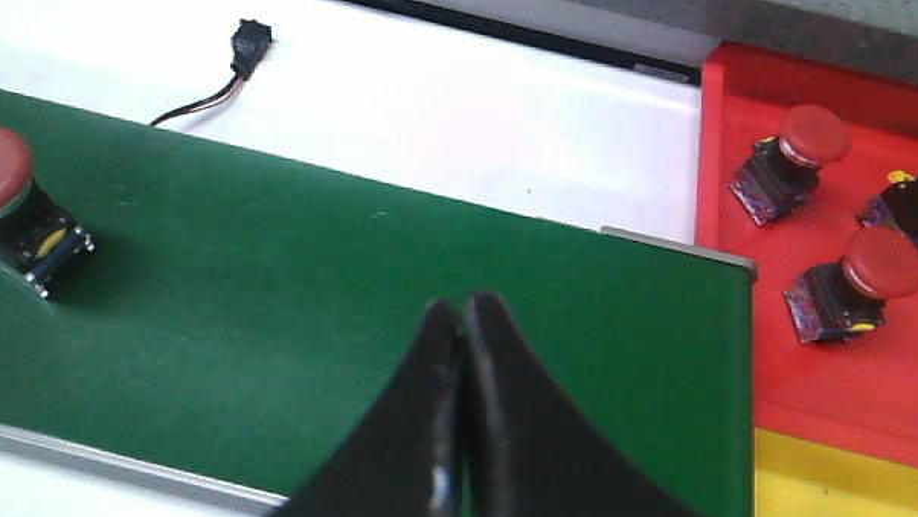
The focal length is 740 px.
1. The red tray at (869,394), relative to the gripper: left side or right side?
Right.
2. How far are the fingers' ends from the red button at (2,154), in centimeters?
24.2 centimeters.
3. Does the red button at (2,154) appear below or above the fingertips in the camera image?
Above.
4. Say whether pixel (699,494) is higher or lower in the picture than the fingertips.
Lower.
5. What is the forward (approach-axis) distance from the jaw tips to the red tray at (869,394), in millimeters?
233 millimeters.
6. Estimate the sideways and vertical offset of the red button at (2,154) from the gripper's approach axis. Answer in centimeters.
Left by 17.2 centimeters, down by 2.9 centimeters.
